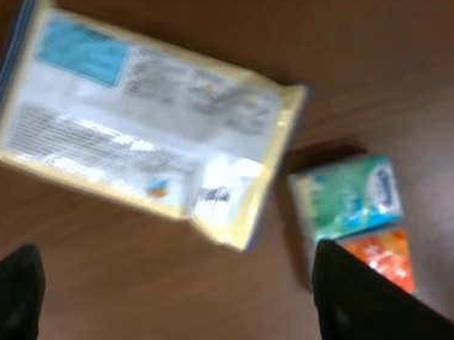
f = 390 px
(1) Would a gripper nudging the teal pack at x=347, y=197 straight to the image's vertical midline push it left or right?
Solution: left
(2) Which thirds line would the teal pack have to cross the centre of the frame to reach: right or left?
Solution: left
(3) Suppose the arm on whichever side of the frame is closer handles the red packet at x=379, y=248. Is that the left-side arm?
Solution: no
